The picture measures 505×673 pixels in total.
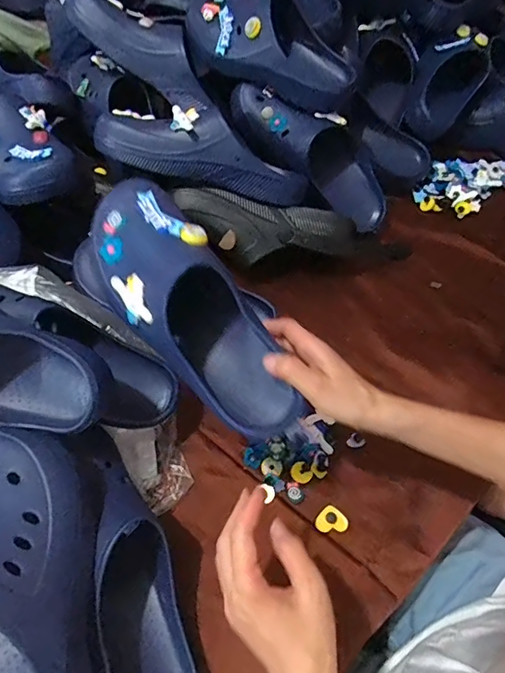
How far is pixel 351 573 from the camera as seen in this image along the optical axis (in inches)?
18.82

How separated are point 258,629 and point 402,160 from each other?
0.754 meters

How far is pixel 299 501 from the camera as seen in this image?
51.6 centimetres

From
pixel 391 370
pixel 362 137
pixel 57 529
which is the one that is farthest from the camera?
pixel 362 137

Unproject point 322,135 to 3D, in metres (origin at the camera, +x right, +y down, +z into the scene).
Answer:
(0.104, -0.298, 0.682)

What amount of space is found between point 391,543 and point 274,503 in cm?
13.2

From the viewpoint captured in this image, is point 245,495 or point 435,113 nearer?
point 245,495

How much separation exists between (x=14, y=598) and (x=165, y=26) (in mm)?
735

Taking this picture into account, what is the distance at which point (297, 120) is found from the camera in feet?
2.233

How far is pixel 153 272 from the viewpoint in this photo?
41.6cm

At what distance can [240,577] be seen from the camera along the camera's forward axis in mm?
327

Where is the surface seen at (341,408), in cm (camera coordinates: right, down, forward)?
(7.7, 6.2, 39.6)

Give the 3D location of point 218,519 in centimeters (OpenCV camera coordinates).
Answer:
(-3.8, 20.4, 51.3)

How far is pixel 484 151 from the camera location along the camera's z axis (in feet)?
3.017

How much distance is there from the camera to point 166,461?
1.791 ft

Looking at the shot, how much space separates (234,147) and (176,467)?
0.417 meters

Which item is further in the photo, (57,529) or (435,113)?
(435,113)

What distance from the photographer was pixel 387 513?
511 millimetres

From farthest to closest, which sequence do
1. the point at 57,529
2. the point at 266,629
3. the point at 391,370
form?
the point at 391,370 → the point at 57,529 → the point at 266,629

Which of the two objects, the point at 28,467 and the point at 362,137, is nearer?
the point at 28,467

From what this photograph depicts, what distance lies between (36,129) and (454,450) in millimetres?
649

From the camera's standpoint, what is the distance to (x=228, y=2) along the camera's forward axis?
0.674 m

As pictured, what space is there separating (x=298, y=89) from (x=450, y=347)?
1.396 feet
